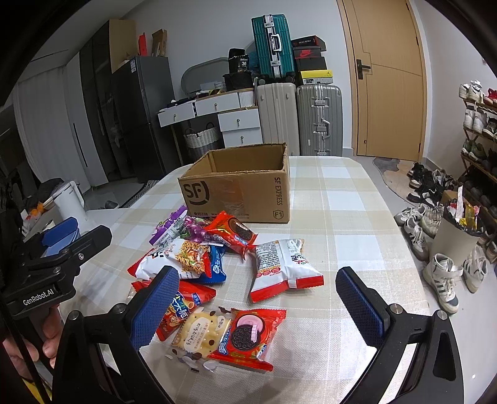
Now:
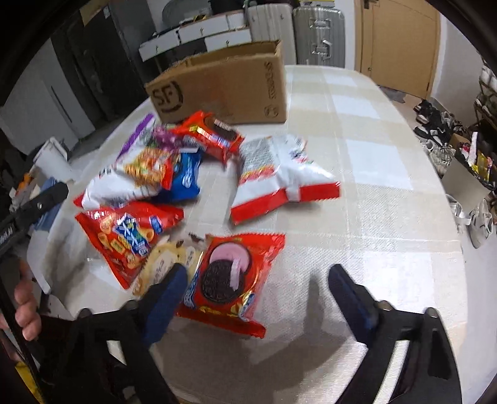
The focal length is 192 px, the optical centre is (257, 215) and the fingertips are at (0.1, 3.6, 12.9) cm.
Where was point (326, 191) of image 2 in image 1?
[315, 281]
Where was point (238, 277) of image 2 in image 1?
[256, 335]
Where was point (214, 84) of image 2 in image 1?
[235, 189]
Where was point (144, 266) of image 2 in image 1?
[183, 326]
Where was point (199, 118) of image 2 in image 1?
[225, 219]
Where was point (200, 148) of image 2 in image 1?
[225, 244]
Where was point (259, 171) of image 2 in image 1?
[270, 269]
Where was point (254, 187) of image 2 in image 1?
[267, 279]
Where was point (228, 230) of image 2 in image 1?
[247, 306]
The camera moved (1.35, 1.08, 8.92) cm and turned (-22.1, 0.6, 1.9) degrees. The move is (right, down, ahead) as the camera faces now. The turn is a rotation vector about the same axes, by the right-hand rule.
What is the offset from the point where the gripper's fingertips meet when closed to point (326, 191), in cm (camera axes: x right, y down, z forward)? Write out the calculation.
Match in image 1: (315, 281)
Lens distortion: small
Without the rotation = (315, 281) rotated by (22.1, -0.6, -1.9) degrees = (311, 203)
Parallax in x = 311 - 326 = -15 px
Pixels from centre = 311 - 257 = 54 px
Depth = (focal length · move right - pixels from centre · move ahead) / parallax = (192 · 1.35 - 54 · 8.92) / (-15) = (259.2 - 481.68) / (-15) = -222.48 / (-15) = 14.8 cm
Right of the camera ≈ 5.7 cm
Down from the camera ≈ -2.0 cm
Offset = (right, down, depth) - fingertips = (5.7, -2.0, 14.8) - (0.1, 3.6, 12.9) = (5.6, -5.6, 1.9) cm
Between the fingers? no
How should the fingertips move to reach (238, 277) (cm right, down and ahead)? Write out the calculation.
Match in image 1: (256, 335)
Lens distortion: too large to triangulate
Depth by eye ≈ 13.1 cm
Right of the camera ≈ -1.3 cm
Down from the camera ≈ 4.4 cm
Offset = (right, down, depth) - fingertips = (-1.3, 4.4, 13.1) - (0.1, 3.6, 12.9) = (-1.4, 0.8, 0.2) cm
Between the fingers? yes
